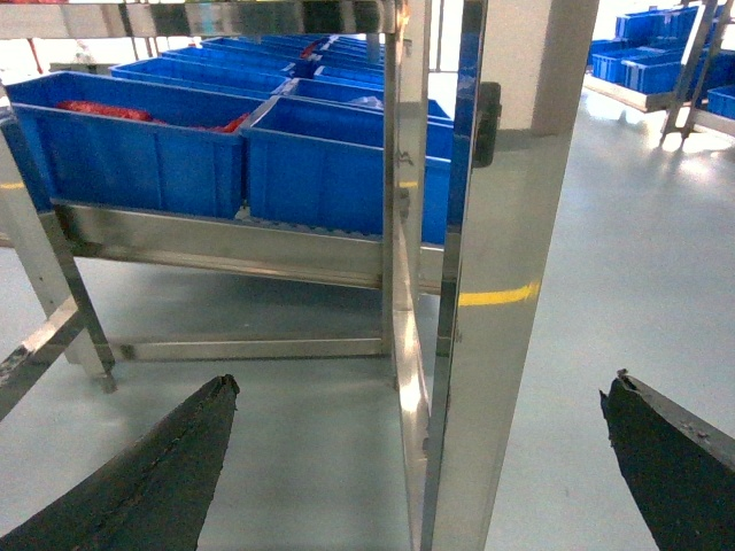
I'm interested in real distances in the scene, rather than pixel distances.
distance from the point at <467, 238> to the point at <32, 357> is roughly 756 mm
The scene depth at the point at <634, 473> is 90 mm.
The front-to-back separation from the point at <405, 54> back to the point at <203, 153> is 162 mm.
The point at <525, 300> has a depth from the camera of 196 mm.
Relative to the camera, the point at <701, 460> sits at a depth of 72 mm.
As far as I can tell, the point at <467, 238> is 192 mm from the camera.
